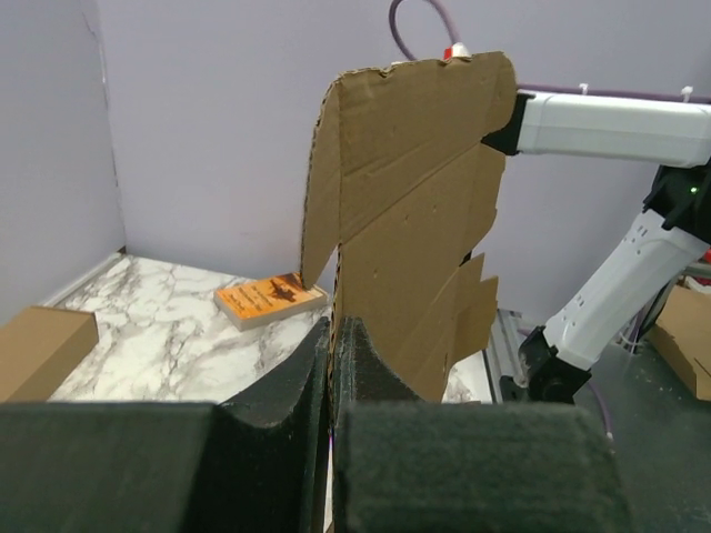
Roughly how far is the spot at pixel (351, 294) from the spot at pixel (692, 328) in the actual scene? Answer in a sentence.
It's about 943 mm.
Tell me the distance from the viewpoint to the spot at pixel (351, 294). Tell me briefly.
Close to 151 mm.
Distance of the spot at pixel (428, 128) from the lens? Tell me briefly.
172 mm from the camera.
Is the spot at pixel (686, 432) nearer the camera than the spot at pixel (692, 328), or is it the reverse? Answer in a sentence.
The spot at pixel (686, 432) is the nearer one.
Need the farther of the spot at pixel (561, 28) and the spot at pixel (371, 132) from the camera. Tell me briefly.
The spot at pixel (561, 28), I'd say.
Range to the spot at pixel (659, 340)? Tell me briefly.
Close to 819 mm.
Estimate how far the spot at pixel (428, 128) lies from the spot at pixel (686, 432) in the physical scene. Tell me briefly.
Roughly 744 mm.
